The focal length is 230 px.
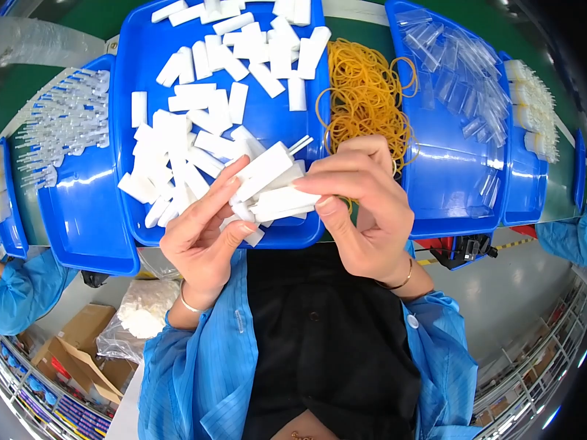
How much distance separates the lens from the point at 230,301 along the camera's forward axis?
0.679ft

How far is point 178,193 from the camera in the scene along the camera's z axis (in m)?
0.232

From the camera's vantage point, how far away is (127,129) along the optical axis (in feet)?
0.633

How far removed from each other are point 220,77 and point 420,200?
1.001ft

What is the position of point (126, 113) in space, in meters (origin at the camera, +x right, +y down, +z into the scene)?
(-0.189, -0.129, 0.186)

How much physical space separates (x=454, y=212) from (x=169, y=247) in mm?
385

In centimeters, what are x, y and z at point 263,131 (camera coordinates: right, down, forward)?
(-3.1, -9.8, 23.3)

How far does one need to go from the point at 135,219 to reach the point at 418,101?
1.295 feet

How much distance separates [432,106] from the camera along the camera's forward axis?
0.231 m

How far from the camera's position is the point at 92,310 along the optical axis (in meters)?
1.091

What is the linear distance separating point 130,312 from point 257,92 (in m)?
1.204

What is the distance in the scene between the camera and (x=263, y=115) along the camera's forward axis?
0.226 meters

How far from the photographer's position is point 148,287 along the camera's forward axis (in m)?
1.014

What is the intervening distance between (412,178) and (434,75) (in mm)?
151

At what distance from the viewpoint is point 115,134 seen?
0.190m

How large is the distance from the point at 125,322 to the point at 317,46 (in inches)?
54.27

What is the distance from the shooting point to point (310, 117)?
229 mm

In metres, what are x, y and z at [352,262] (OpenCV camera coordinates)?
(0.042, 0.029, 0.153)
